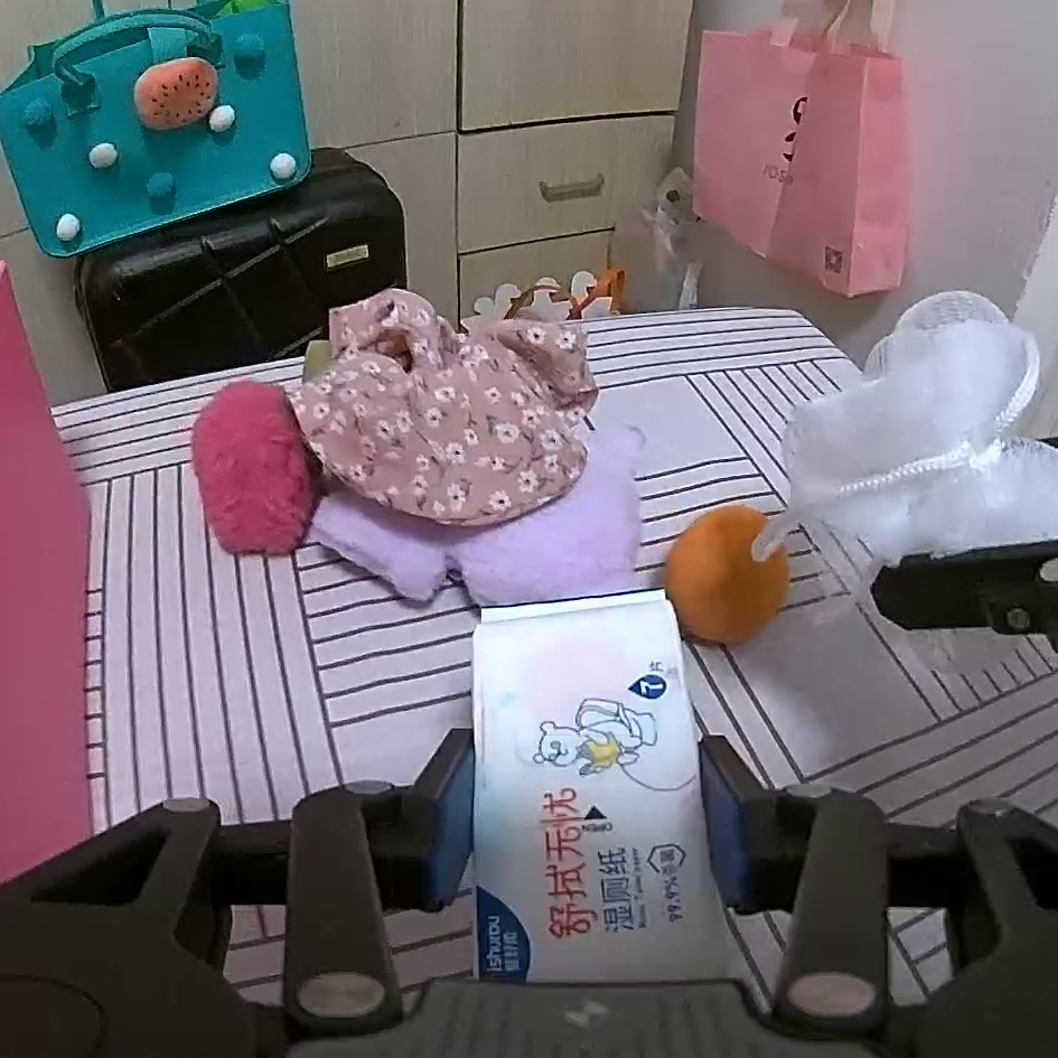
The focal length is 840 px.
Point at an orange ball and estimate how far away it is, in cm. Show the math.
Pixel: (729, 579)
Opposite edges: (696, 519), (757, 634)
Size in pixels = √((757 - 696)² + (634 - 519)²) = 130 px
Real size ≈ 3.9 cm
Depth = focal length · real size / size in pixels = 840 · 3.9 / 130 = 25.2 cm
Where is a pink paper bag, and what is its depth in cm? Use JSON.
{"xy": [807, 159], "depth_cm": 80.1}
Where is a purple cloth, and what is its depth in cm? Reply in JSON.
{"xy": [505, 551], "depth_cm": 24.9}
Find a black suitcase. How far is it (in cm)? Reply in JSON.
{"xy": [247, 282], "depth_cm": 76.3}
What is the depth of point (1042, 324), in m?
0.711
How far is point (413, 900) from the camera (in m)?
0.103
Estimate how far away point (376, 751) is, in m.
0.230
